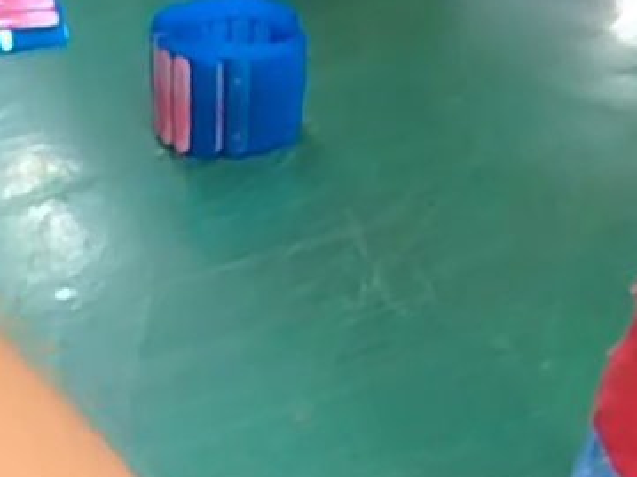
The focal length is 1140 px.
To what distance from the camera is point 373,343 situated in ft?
1.537

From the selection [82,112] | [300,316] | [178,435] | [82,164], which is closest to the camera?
[178,435]

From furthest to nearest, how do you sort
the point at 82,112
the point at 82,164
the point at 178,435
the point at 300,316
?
the point at 82,112, the point at 82,164, the point at 300,316, the point at 178,435

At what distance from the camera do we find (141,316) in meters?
0.461

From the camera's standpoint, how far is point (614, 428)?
0.289m

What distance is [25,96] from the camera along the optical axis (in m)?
0.651

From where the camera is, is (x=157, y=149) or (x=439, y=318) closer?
(x=439, y=318)

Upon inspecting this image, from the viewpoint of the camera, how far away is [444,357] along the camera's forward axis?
18.09 inches

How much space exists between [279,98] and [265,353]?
0.571 feet

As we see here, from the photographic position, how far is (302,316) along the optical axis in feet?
1.572

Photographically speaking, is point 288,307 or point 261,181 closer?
point 288,307

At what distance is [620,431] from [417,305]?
0.682 feet

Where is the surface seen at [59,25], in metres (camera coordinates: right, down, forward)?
(-0.159, -0.130, 0.696)

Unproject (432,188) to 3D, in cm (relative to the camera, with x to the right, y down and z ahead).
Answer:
(5.5, -2.4, 56.9)

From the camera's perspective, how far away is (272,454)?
15.77 inches

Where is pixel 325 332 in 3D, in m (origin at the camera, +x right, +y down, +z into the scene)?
(0.003, 0.039, 0.472)

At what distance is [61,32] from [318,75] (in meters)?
0.160

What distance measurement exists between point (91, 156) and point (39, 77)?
0.114 meters

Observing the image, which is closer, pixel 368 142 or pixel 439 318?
pixel 439 318

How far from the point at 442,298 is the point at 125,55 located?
29.9 centimetres

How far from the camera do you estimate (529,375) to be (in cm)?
45.7

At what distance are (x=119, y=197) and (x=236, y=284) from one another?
99mm

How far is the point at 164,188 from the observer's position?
0.568 meters
